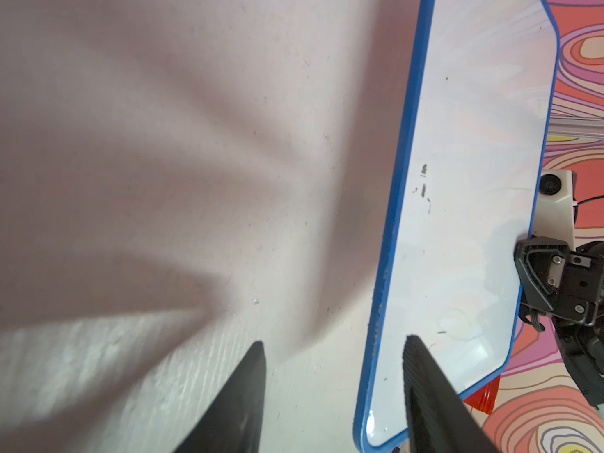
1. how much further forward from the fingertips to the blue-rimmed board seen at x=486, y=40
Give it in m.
0.119m
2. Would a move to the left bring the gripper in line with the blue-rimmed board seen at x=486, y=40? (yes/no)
no
